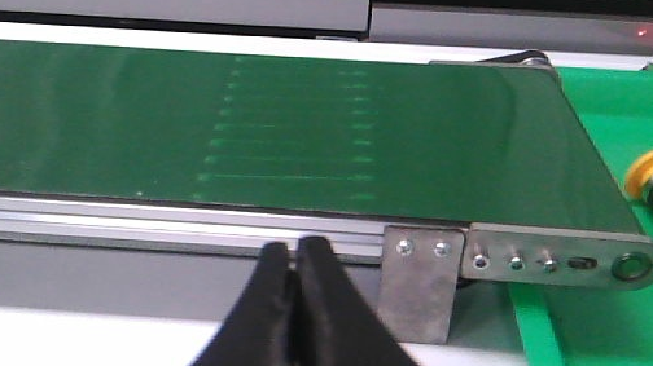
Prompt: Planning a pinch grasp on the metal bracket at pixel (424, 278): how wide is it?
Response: 34 mm

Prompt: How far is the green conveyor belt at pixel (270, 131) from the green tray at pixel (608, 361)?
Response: 188 mm

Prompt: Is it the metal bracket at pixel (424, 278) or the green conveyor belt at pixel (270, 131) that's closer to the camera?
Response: The metal bracket

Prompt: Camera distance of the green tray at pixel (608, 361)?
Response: 290 mm

